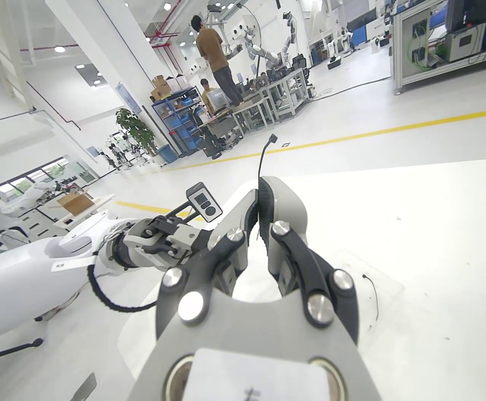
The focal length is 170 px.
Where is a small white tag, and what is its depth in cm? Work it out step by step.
Pixel: (220, 375)
Edge pixels: (189, 374), (326, 374)
Span in pixels = 326 - 189 = 137 px
Actual span ≈ 3.6 cm
Distance from the camera = focal length · actual span / span in pixels = 170 · 3.6 / 137 = 4.5 cm
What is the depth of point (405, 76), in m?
2.334
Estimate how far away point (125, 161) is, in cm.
598.8
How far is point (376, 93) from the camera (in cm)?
282.6
